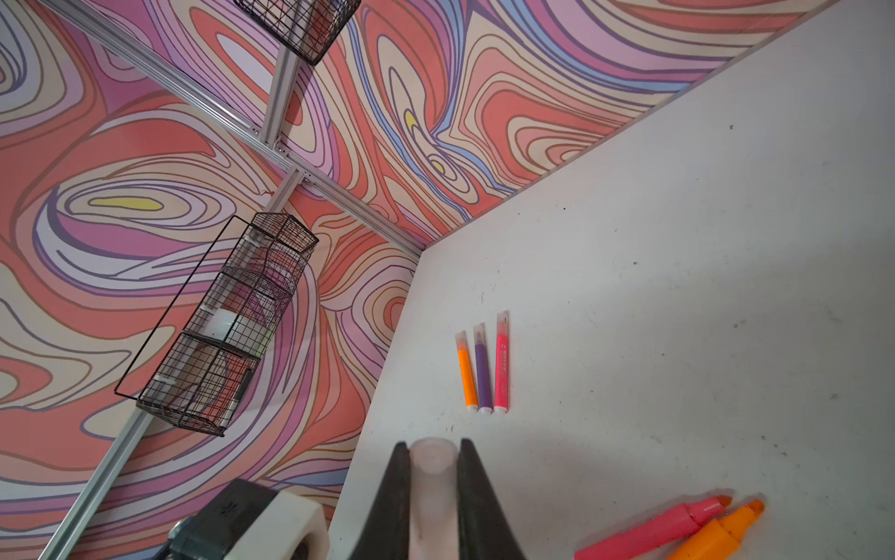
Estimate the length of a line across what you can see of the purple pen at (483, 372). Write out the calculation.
Real span ≈ 13.4 cm
Edge pixels: (480, 324), (486, 413)
Apparent span = √((486 - 480)² + (413 - 324)²) = 89 px
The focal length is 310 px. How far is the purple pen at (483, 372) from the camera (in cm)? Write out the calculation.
Depth = focal length × real span / apparent span = 310 × 13.4 / 89 = 46.7 cm
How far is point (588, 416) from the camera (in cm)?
30.3
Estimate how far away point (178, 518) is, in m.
0.542
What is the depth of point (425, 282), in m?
0.762
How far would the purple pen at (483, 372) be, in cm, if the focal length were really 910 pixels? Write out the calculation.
Depth = focal length × real span / apparent span = 910 × 13.4 / 89 = 137.0 cm
